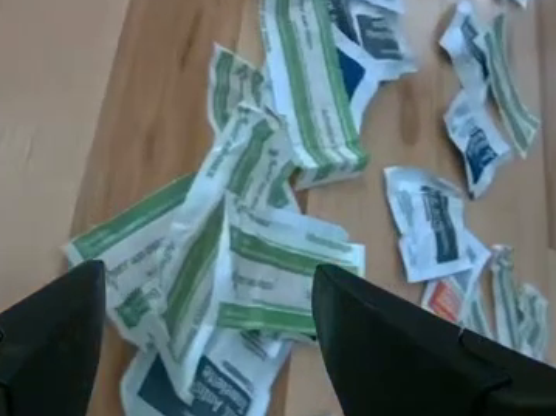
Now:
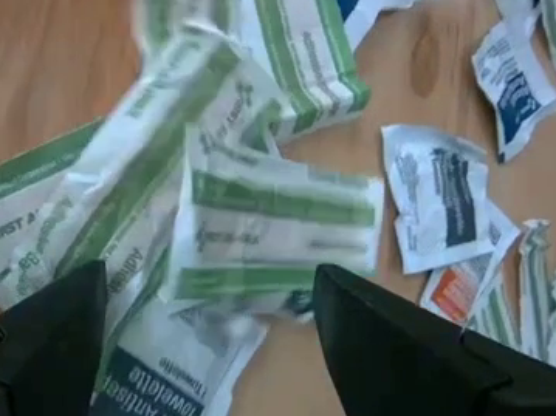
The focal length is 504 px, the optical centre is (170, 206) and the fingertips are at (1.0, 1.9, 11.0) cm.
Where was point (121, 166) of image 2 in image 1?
[206, 216]
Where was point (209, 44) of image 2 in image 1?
[254, 120]
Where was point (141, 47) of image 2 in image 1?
[212, 125]
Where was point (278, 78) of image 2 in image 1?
[303, 139]
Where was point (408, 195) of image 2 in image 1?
[406, 221]
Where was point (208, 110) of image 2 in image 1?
[254, 169]
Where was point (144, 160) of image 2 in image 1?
[221, 208]
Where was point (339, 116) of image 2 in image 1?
[346, 173]
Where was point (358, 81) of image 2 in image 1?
[360, 147]
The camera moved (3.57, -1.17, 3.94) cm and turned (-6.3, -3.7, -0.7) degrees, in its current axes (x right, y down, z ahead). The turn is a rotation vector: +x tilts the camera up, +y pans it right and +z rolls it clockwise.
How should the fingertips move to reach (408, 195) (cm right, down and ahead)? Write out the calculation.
Match in image 1: (406, 221)
Lens distortion: small
Corrected for the turn = (406, 221) rotated by (6.3, 3.7, 0.7) degrees = (448, 168)
Parallax in x = 448 - 408 = 40 px
Pixels from centre = 448 - 170 = 278 px
Depth = (focal length · move right - pixels from centre · move ahead) / parallax = (504 · 3.57 - 278 · 3.94) / 40 = (1799.28 - 1095.32) / 40 = 703.96 / 40 = 17.6 cm
Right of the camera = (x - centre x) · depth / focal length = (408 - 170) · 17.6 / 504 = 8.3 cm
Down from the camera = (y - centre y) · depth / focal length = (195 - 206) · 17.6 / 504 = -0.4 cm
Offset = (right, down, depth) - fingertips = (8.3, -0.4, 17.6) - (1.0, 1.9, 11.0) = (7.3, -2.3, 6.6) cm
Is that point where the fingertips would close? no
